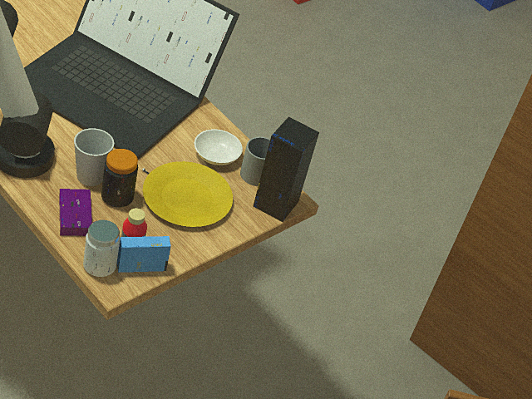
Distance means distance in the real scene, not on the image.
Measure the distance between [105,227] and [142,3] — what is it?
0.655 metres

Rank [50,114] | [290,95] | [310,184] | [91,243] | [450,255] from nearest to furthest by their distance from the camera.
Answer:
1. [91,243]
2. [50,114]
3. [450,255]
4. [310,184]
5. [290,95]

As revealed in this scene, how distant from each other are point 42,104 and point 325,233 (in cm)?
125.4

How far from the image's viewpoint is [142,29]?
8.044 ft

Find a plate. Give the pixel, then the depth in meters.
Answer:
(187,194), 2.237 meters

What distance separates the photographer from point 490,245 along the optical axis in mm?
2631

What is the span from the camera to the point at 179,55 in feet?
7.966

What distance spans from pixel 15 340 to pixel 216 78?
1.235 metres

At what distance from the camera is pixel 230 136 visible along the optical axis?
2353mm

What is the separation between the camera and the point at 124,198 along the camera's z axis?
2.158m

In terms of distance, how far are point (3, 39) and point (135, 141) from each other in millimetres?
408

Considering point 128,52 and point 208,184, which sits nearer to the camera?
point 208,184

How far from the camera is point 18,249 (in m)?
2.951

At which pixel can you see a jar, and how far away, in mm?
(101, 248), 1989 mm

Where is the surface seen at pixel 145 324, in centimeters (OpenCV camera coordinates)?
(-31.4, 32.5, 285.6)

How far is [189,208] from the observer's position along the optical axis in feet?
7.251

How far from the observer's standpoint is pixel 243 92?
3.587 metres

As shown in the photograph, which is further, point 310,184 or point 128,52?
point 310,184

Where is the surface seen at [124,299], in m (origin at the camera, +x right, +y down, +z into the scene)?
(-0.261, 0.184, 2.022)
